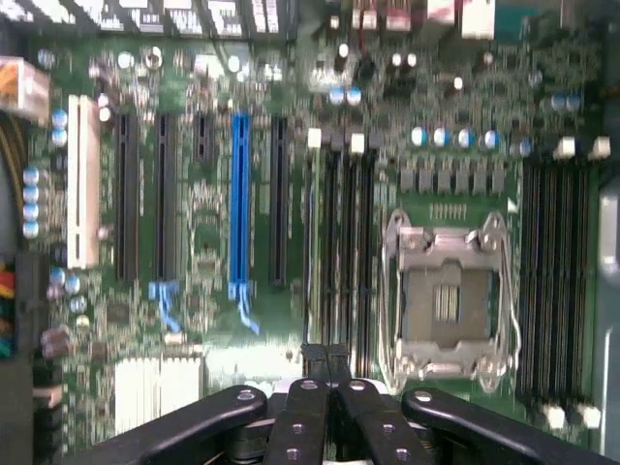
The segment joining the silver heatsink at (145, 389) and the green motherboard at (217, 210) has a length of 103 mm.
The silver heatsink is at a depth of 201 mm.
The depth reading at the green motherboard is 210 mm.
